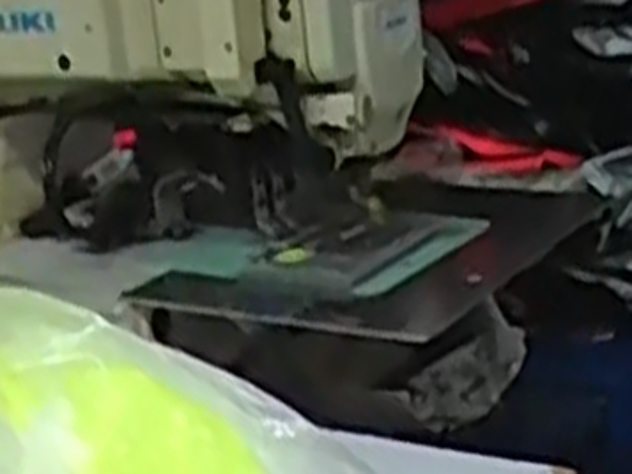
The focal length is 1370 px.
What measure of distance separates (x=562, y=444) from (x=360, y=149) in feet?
3.094

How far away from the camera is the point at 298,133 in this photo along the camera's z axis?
39.58 inches

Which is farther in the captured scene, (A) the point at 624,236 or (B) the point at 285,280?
(A) the point at 624,236

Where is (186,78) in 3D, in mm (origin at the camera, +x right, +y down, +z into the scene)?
(-96, -118, 1020)

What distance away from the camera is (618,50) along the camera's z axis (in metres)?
1.587

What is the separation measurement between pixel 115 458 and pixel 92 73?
0.661m

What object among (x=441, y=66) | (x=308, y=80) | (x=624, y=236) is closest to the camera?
(x=308, y=80)

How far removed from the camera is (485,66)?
69.23 inches

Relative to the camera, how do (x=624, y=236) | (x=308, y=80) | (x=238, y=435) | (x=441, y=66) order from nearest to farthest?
(x=238, y=435) → (x=308, y=80) → (x=441, y=66) → (x=624, y=236)

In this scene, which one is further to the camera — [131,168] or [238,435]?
[131,168]

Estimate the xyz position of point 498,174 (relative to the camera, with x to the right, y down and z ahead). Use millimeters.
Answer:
(216, -74, 1610)

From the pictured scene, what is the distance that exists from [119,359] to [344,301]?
53.9 centimetres

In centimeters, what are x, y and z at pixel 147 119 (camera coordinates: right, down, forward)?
(-13.6, -9.5, 110.8)

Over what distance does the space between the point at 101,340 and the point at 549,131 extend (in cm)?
132.9

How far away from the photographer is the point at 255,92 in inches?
38.78

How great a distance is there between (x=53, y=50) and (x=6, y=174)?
0.489 ft

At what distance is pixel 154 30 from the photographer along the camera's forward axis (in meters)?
1.024

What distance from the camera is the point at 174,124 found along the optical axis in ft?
3.594

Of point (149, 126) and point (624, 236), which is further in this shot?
point (624, 236)

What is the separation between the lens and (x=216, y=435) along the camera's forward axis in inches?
17.42

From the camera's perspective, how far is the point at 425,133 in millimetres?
1657

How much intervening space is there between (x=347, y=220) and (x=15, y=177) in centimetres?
28.3

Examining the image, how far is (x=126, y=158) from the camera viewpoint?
3.649ft
